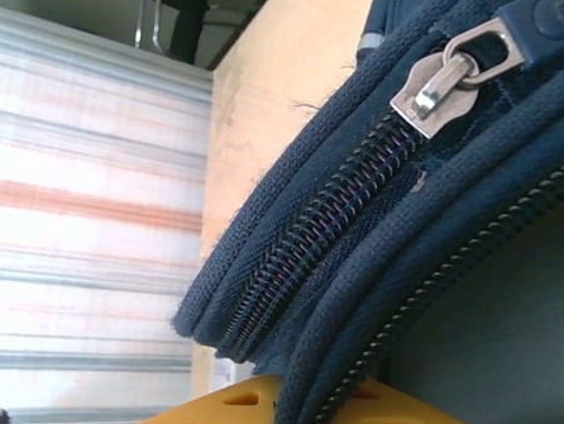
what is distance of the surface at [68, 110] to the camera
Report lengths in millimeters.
762 mm
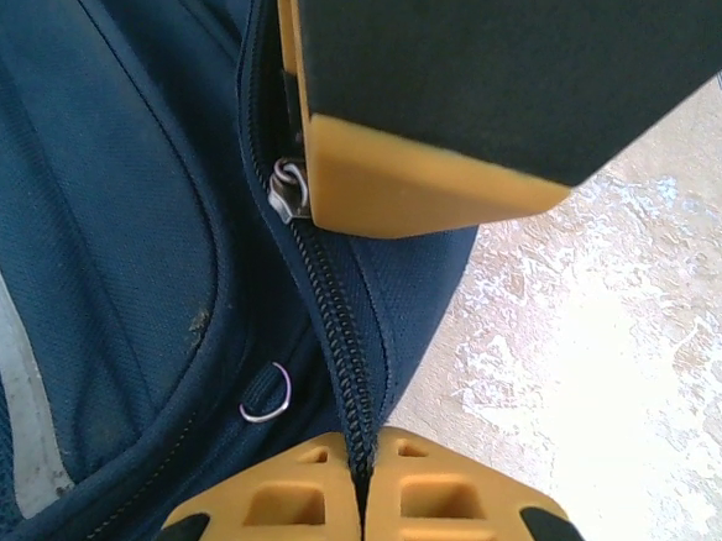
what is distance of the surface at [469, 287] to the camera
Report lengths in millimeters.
175 mm
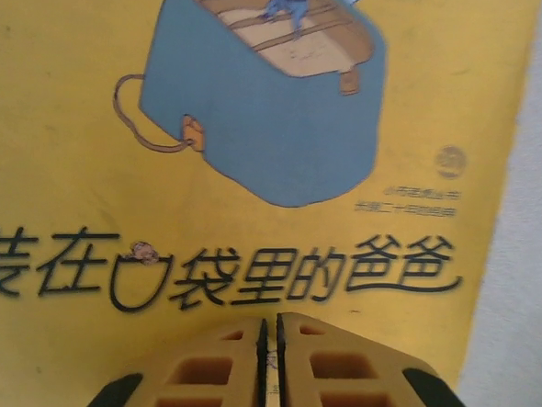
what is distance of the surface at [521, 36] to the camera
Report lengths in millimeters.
122 mm
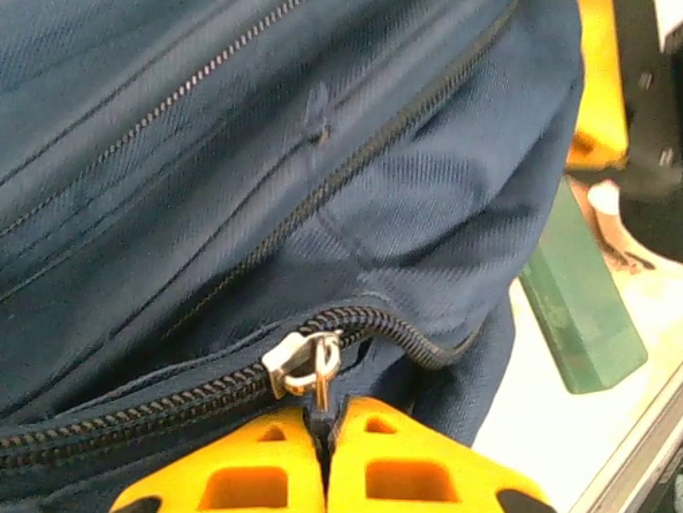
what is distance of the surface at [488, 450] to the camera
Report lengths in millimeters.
314 mm
